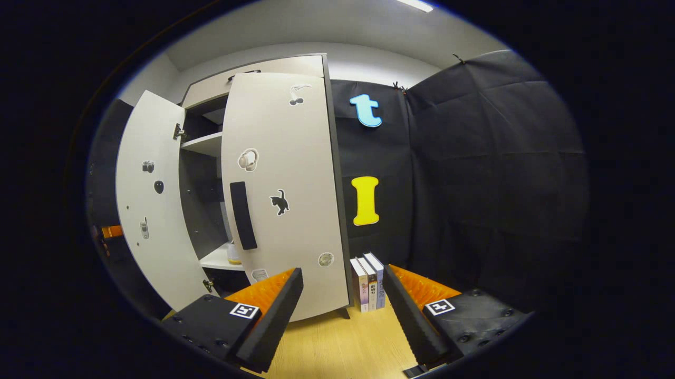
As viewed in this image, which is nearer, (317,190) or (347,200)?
(317,190)

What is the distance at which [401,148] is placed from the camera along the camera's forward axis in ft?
3.298

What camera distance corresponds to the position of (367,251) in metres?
0.967

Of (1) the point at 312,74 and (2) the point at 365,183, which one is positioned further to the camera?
(2) the point at 365,183

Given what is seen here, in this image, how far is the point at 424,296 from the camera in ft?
0.256

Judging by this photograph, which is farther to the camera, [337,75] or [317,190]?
[337,75]

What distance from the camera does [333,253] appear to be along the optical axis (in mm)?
412

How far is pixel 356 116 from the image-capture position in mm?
932

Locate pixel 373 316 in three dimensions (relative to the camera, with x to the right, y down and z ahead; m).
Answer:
(0.130, 0.524, 0.463)

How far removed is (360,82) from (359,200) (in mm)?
941

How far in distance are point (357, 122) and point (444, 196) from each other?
0.707 m

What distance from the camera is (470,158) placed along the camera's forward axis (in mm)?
618

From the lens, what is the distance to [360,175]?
3.075 ft

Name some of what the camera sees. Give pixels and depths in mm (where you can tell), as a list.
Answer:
- wooden floor (343, 342)
- pale shoe cabinet (263, 68)
- black handle (242, 216): 307 mm

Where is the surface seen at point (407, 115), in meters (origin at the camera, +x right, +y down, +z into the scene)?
(0.495, -0.636, 1.005)

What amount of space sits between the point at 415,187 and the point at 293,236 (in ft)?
2.937

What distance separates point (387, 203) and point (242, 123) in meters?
0.884

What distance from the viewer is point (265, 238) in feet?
1.141
